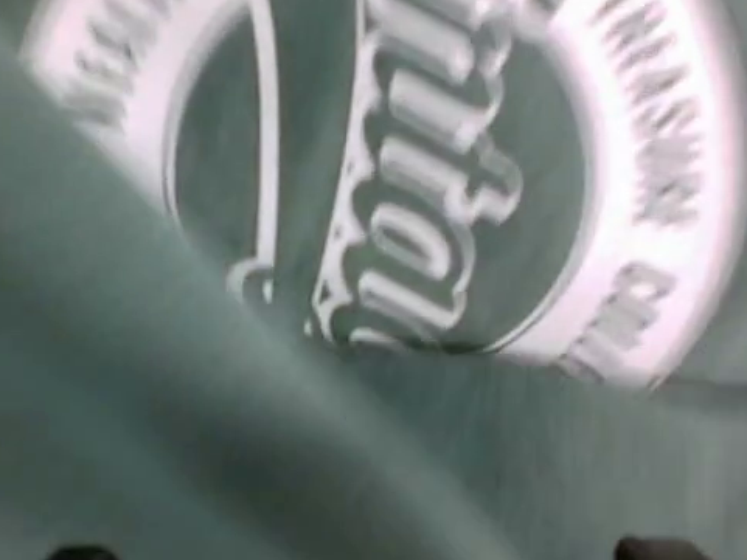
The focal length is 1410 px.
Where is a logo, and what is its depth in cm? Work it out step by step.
Location: (382, 42)
Endpoints: (33, 71), (739, 77)
Size in pixels = sqrt((739 - 33)**2 + (77 - 71)**2) = 706 px
True size ~ 8.2 cm
Distance = focal length * true size / size in pixels = 1410 * 8.2 / 706 = 16.4 cm
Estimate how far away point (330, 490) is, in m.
0.169
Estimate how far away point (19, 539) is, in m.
0.171
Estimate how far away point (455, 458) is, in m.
0.173
